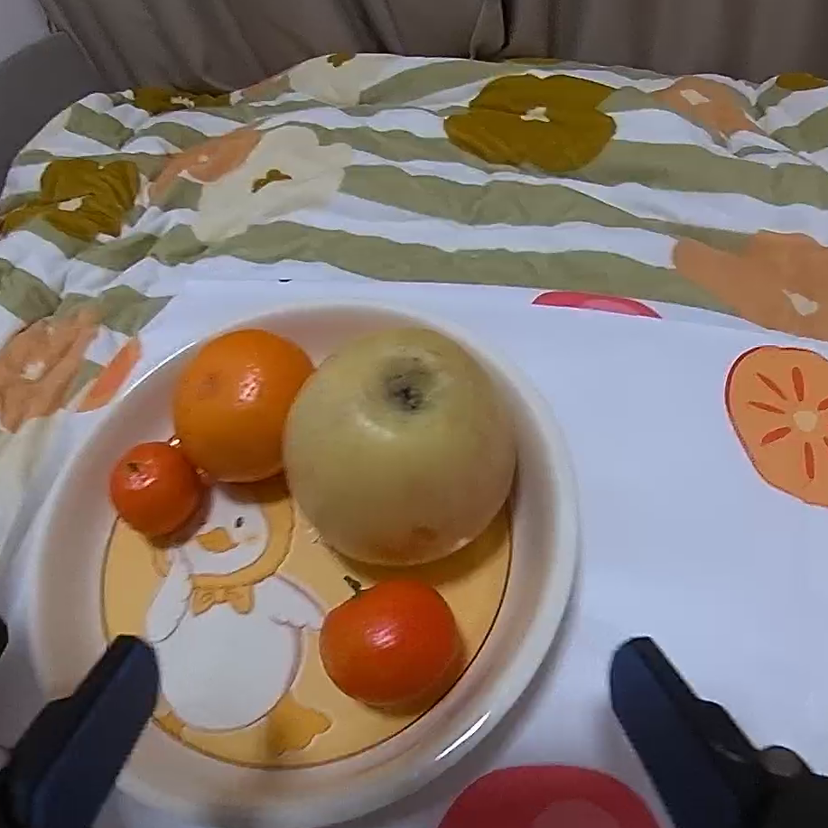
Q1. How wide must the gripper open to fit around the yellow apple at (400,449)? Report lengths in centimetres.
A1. 6.8 centimetres

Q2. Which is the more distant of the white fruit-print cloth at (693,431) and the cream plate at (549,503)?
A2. the white fruit-print cloth

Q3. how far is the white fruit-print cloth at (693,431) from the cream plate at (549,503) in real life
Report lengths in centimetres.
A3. 8.5 centimetres

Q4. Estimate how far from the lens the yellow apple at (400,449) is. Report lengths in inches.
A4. 5.6 inches

